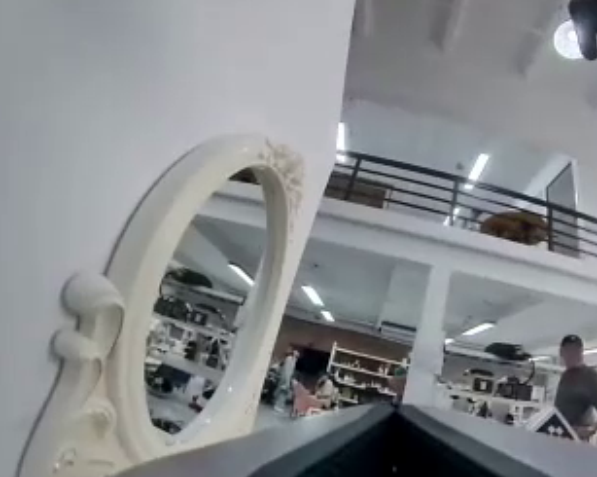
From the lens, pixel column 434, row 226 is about 113 in away.
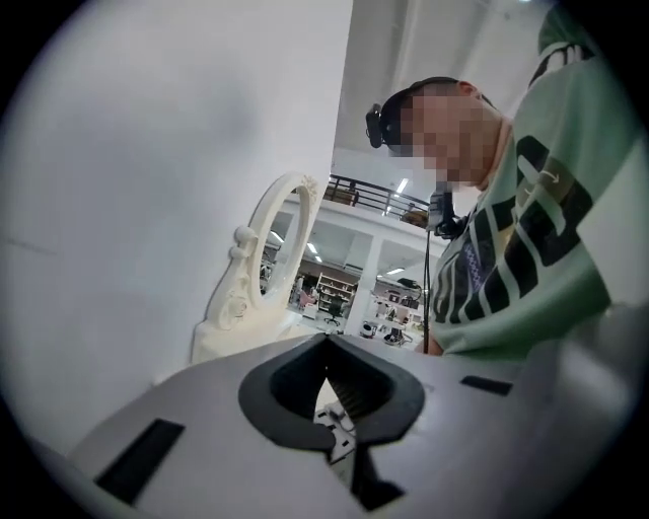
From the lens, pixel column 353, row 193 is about 139 in away.
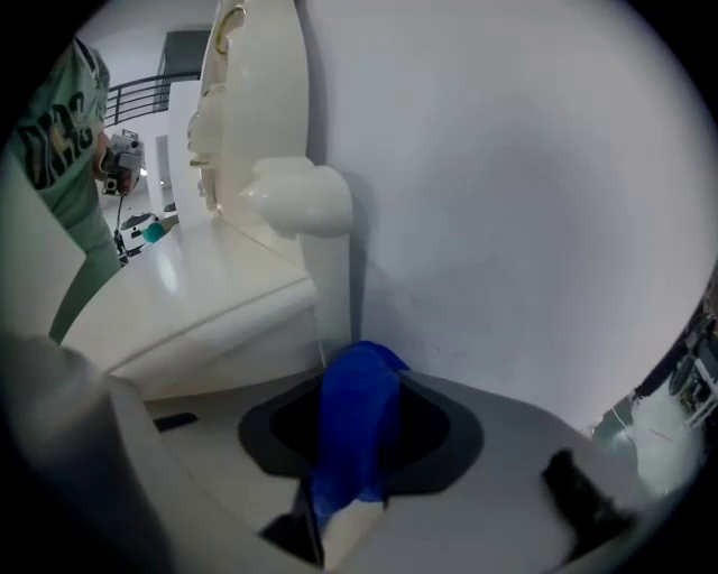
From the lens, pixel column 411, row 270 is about 3 in away.
